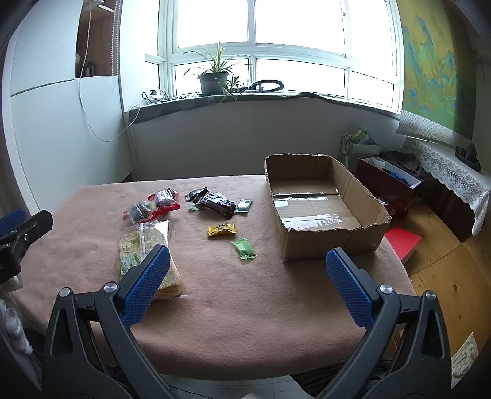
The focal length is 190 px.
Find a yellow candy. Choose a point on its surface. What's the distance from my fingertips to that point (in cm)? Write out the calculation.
Where the fingertips would meet: pixel (248, 246), depth ≈ 12.9 cm
Yellow candy: pixel (227, 227), depth ≈ 30.7 cm
Ahead = object depth − fingertip depth = 30.7 − 12.9 = 17.8 cm
Right of the fingertips ≈ -3.2 cm
Down from the fingertips ≈ 1.9 cm
Distance = √(ahead² + right² + down²) = √(17.8² + (-3.2)² + 1.9²) = 18.2 cm
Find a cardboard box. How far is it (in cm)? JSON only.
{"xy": [324, 209], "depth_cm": 34.6}
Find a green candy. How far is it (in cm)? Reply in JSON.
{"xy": [244, 249], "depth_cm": 26.9}
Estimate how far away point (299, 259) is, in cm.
24.4
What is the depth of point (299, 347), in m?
0.14
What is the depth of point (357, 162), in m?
0.75
